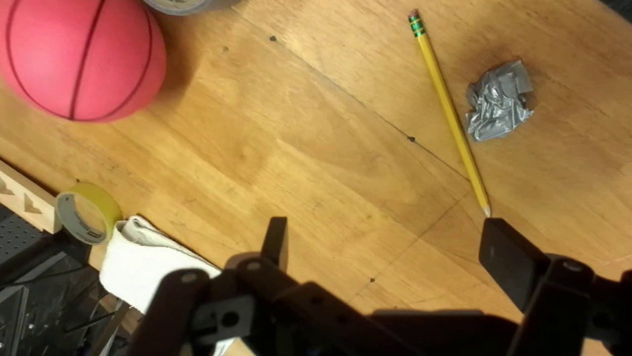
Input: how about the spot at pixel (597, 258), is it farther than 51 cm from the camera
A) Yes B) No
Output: B
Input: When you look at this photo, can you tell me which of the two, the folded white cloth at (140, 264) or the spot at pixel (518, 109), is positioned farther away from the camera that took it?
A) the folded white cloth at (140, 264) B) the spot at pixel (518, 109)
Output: A
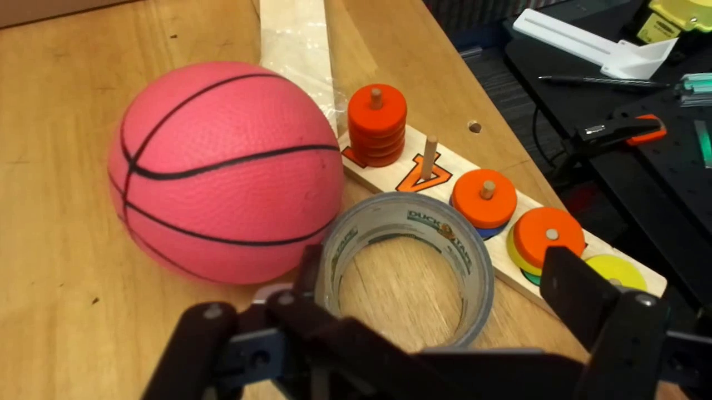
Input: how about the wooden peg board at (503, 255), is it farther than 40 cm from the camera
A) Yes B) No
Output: B
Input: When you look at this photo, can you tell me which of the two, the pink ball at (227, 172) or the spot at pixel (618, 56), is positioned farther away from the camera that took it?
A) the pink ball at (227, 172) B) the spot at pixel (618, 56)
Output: B
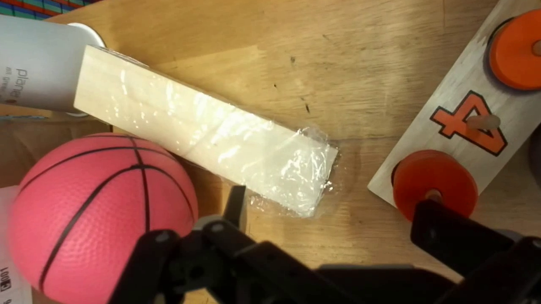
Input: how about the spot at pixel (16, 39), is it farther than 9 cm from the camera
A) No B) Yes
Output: B
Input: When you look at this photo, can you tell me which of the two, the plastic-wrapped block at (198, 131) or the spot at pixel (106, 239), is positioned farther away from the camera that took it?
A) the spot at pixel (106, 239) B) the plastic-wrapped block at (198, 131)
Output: B
